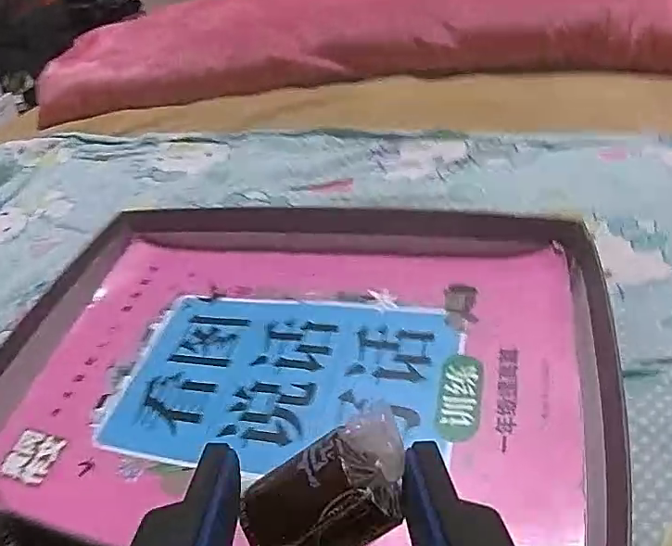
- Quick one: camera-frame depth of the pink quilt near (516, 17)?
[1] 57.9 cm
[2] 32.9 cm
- [1] 57.9 cm
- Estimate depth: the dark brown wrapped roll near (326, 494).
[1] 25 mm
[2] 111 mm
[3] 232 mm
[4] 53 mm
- [2] 111 mm
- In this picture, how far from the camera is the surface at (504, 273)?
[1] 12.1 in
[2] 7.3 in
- [1] 12.1 in
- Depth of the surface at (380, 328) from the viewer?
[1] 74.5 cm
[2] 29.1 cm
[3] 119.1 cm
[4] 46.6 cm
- [2] 29.1 cm
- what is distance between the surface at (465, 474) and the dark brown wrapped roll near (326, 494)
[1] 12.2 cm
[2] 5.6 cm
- [1] 12.2 cm
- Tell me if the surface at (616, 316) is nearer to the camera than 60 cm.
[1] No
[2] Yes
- [2] Yes
